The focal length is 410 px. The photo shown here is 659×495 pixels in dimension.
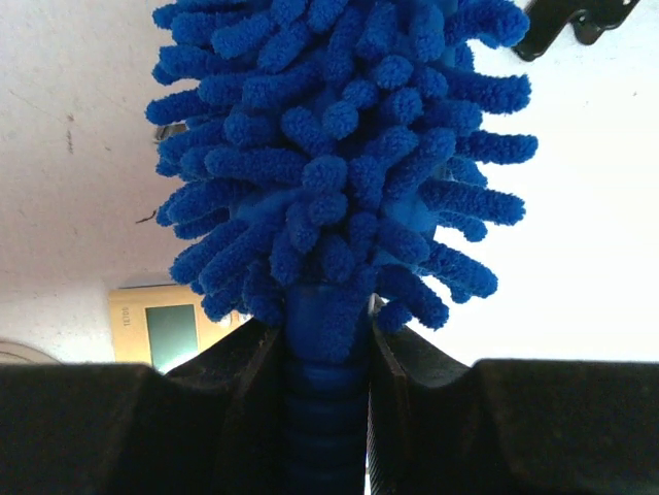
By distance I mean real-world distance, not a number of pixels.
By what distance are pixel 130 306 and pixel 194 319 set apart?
0.030m

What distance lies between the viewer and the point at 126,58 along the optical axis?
7.45 inches

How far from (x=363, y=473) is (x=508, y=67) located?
222 mm

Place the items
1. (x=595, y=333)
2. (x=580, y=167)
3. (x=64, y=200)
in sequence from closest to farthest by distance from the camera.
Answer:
(x=64, y=200)
(x=580, y=167)
(x=595, y=333)

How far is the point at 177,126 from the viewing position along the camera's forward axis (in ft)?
0.630

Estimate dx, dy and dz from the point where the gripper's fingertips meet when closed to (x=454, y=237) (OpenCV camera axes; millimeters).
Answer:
(75, -23, 88)

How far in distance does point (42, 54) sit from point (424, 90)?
18.3 centimetres

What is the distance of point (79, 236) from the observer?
198 millimetres

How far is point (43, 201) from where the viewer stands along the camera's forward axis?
0.631ft

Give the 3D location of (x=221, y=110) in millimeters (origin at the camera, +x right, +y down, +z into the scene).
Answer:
(-30, -38, 111)

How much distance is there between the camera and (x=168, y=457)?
4.0 cm

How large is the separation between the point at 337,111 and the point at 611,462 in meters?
0.082

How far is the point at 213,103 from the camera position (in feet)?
0.346

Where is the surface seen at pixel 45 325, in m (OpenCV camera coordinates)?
(-0.143, 0.039, 0.201)

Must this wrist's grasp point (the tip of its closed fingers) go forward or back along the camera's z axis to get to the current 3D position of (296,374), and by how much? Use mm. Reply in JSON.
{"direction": "back", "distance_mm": 48}

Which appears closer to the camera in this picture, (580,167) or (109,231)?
(109,231)

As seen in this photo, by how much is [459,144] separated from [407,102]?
0.019 m

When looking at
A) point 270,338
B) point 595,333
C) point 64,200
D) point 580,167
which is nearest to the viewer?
point 270,338

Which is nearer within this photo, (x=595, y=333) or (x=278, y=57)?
(x=278, y=57)

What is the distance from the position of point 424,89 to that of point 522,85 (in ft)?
0.072

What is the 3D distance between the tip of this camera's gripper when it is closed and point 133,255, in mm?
113

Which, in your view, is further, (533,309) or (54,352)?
(533,309)

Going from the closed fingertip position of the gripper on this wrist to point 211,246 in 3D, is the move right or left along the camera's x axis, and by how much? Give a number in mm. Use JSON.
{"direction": "left", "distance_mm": 30}

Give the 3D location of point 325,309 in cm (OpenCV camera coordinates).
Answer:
(-0.1, 1.5, 9.8)

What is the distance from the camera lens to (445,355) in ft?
0.281

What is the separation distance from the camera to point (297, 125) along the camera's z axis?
0.097 m

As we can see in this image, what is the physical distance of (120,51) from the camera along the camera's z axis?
0.188 metres
